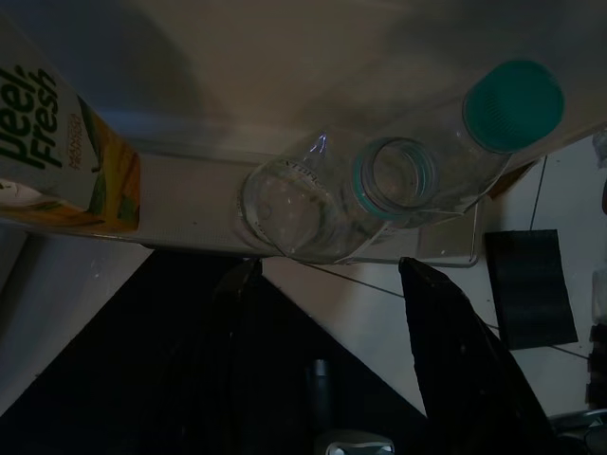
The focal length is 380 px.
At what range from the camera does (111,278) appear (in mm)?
608

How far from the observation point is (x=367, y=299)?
2.169 feet

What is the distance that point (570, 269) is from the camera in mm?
712

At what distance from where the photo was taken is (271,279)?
644mm

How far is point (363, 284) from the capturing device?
2.179 feet

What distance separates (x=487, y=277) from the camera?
69.5cm

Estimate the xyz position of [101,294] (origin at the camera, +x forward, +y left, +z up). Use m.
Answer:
(0.603, 0.322, -0.106)

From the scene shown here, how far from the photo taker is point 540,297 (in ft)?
2.249

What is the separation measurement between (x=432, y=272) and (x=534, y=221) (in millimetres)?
747

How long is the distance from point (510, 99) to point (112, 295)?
62.3 centimetres

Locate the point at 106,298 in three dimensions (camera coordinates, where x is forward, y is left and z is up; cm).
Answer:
(60.3, 31.3, -11.2)

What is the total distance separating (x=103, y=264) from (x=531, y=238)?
75.2cm

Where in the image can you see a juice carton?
[58,151]

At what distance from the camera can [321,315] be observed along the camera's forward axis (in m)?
0.646

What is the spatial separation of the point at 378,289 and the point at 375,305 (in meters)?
0.029
